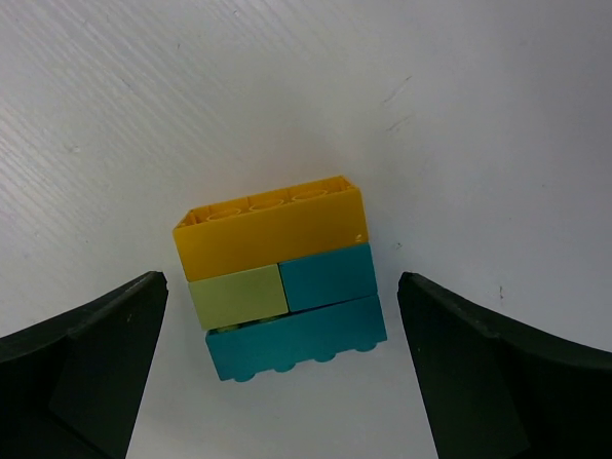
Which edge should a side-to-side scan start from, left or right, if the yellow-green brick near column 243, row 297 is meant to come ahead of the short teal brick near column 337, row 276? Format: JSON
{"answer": "left"}
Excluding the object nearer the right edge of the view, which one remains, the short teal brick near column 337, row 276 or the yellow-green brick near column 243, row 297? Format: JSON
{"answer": "the yellow-green brick"}
